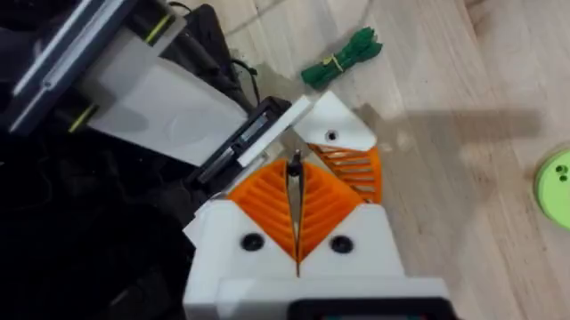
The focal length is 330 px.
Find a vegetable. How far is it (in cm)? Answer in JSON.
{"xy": [341, 58], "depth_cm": 38.5}
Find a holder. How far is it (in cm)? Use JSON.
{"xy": [334, 129], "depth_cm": 24.0}
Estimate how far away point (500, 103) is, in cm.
35.3
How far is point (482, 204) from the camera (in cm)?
37.1
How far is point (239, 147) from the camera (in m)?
0.245
